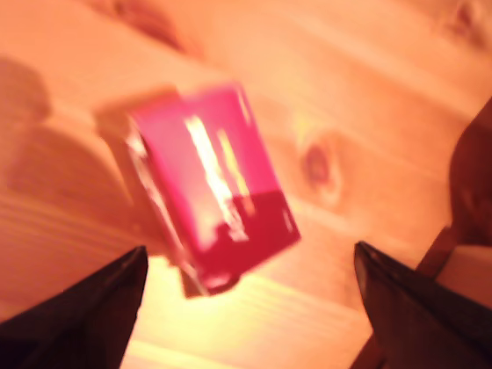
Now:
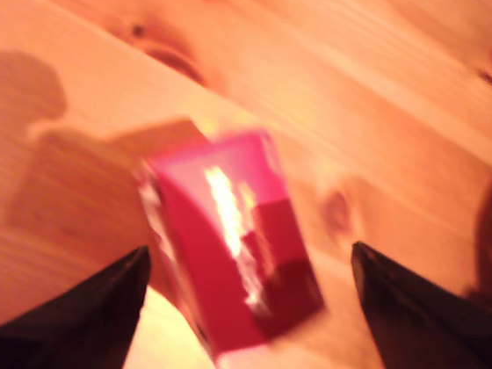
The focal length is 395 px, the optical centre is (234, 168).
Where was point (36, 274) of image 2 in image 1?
[39, 234]
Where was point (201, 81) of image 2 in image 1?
[180, 49]
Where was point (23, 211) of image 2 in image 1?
[22, 177]
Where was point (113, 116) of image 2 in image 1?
[99, 86]
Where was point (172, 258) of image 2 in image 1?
[161, 205]
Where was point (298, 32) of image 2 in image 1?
out of view
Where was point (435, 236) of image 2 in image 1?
[411, 184]
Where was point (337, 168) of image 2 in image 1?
[315, 124]
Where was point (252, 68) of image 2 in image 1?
[228, 34]
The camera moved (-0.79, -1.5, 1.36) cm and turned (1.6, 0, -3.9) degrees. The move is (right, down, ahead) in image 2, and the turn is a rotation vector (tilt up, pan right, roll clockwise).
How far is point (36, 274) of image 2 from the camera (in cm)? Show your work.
Same point in image 1: (39, 234)
Lens distortion: small
Without the rotation = (39, 234) rotated by (-1.6, 0, 3.9) degrees = (34, 232)
Disparity in y = 232 - 274 = -42 px
Pixels from centre = 232 - 168 = 64 px
Depth = (focal length × move down - pixels from centre × move ahead) / disparity = (395 × (-1.5) - 64 × 1.36) / (-42) = (-592.5 - 87.04) / (-42) = -679.54 / (-42) = 16.2 cm
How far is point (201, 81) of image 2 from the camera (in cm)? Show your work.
Same point in image 1: (180, 49)
Lens distortion: small
Without the rotation = (180, 49) rotated by (-1.6, 0, 3.9) degrees = (188, 58)
Disparity in y = 58 - 81 = -23 px
Pixels from centre = 58 - 168 = -110 px
Depth = (focal length × move down - pixels from centre × move ahead) / disparity = (395 × (-1.5) - (-110) × 1.36) / (-23) = (-592.5 - (-149.6)) / (-23) = -442.9 / (-23) = 19.3 cm
